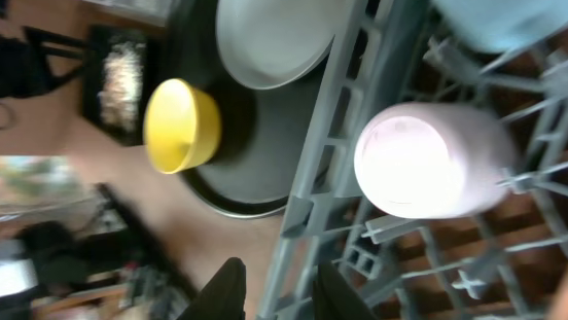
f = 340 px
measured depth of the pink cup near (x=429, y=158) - 162 millimetres
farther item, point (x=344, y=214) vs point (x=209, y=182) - point (x=209, y=182)
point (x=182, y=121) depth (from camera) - 466 millimetres
